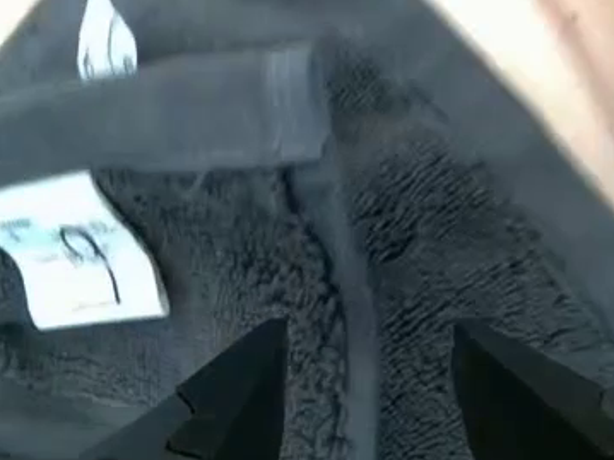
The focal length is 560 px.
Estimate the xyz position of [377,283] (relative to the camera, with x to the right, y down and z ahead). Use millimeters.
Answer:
(18, 14, 143)

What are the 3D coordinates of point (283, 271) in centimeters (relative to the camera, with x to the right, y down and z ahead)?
(-0.6, 1.1, 14.7)

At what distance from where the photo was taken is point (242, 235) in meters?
0.150

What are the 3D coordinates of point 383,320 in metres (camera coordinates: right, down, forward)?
(0.020, 0.023, 0.142)

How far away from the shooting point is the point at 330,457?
141mm

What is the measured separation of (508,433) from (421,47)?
10.1cm

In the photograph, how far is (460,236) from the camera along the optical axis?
13.8cm

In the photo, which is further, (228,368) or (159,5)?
(159,5)

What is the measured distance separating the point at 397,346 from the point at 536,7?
0.091m

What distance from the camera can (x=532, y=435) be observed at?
7.2 cm

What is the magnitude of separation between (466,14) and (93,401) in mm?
150

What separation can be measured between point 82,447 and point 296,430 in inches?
2.55

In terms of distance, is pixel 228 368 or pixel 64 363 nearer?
pixel 228 368

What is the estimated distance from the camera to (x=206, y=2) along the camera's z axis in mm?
162

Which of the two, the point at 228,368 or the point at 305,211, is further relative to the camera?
the point at 305,211

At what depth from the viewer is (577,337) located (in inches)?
5.04

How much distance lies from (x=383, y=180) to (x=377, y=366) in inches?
1.89

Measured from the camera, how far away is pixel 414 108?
0.144 meters

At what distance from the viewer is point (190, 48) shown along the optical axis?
0.531 feet

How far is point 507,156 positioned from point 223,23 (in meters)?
0.087

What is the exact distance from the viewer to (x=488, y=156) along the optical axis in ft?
0.450
